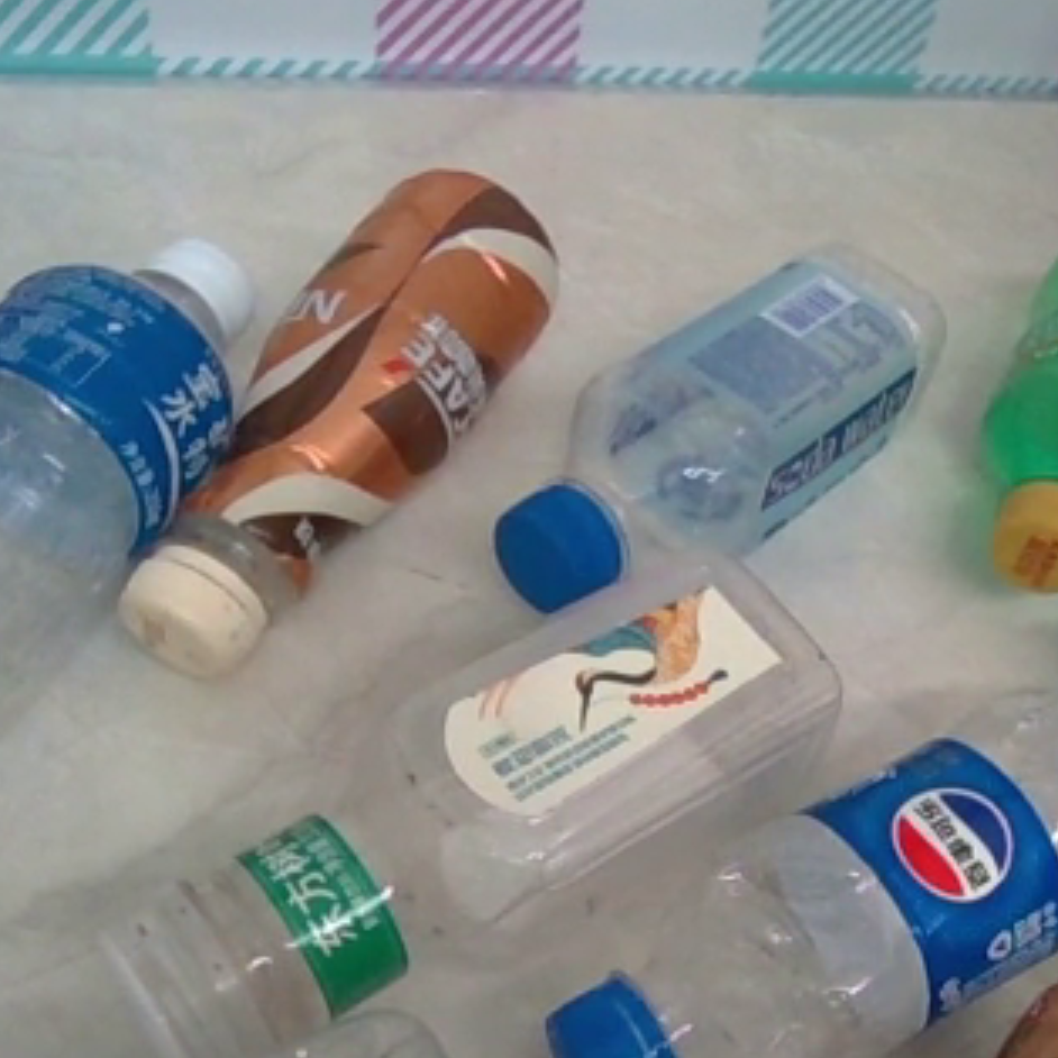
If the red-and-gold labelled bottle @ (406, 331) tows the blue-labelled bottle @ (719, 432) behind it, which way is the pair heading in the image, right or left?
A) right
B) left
B
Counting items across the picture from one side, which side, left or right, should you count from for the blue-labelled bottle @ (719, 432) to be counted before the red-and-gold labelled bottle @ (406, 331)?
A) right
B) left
A
